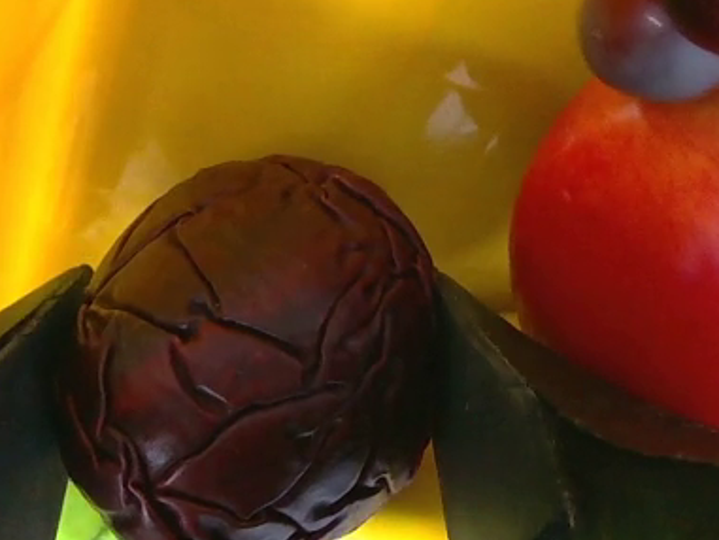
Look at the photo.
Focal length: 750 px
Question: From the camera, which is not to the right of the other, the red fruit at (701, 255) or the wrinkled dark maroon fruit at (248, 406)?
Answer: the wrinkled dark maroon fruit

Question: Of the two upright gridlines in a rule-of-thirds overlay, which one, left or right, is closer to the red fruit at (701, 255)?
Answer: right

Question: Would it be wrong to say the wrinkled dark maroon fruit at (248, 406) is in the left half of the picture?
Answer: no

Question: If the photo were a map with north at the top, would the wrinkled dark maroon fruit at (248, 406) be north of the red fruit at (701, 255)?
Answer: no

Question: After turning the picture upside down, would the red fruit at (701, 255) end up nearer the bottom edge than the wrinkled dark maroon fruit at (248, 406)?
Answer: yes

